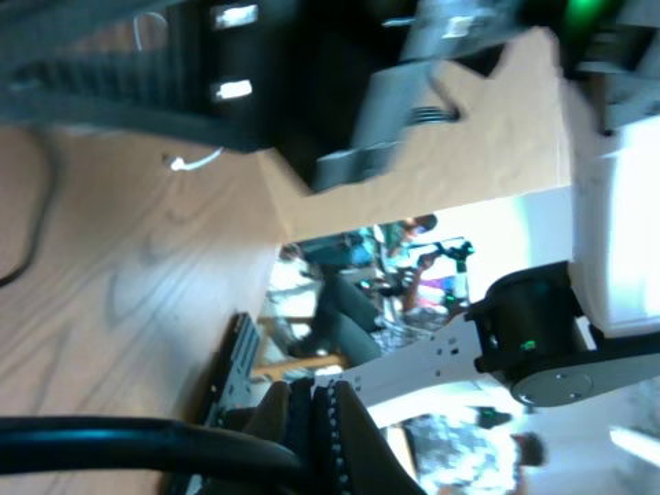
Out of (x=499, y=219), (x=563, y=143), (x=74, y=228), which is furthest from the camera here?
(x=499, y=219)

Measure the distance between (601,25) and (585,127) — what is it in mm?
70

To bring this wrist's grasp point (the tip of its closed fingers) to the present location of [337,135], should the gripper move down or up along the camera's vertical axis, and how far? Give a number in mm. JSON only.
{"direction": "up", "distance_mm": 65}

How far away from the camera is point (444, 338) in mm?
396

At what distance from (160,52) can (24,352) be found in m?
0.298

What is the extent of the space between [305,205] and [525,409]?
70.0 cm

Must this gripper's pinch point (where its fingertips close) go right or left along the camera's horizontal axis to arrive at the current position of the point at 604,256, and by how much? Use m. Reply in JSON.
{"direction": "right", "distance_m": 0.166}

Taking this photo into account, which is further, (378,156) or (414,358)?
(414,358)

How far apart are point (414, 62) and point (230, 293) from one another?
0.610 metres

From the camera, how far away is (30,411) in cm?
31.6

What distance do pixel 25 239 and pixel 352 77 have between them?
0.332 metres

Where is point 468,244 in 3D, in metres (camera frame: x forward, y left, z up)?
(3.061, -0.929, 0.024)

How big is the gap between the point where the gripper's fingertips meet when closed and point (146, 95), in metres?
0.089

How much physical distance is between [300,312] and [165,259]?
2.055m

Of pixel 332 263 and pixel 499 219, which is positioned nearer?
pixel 332 263

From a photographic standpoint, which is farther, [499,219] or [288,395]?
[499,219]

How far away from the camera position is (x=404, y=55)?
110 millimetres

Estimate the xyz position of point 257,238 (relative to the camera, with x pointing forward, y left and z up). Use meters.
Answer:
(0.847, 0.138, 0.017)

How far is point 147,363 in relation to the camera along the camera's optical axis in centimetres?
45.9

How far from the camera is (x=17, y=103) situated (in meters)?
0.102

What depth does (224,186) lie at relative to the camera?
2.418ft

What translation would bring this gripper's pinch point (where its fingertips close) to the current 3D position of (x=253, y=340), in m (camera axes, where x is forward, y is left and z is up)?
(0.591, 0.113, -0.109)

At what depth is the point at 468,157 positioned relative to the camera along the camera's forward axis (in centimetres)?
90.2

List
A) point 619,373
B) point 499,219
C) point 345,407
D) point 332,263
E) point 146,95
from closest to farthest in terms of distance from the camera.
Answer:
point 345,407
point 146,95
point 619,373
point 332,263
point 499,219

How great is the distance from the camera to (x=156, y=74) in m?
0.120

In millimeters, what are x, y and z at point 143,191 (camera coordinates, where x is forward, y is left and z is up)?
(507, 216, 65)

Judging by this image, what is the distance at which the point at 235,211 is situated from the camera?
76.5 cm
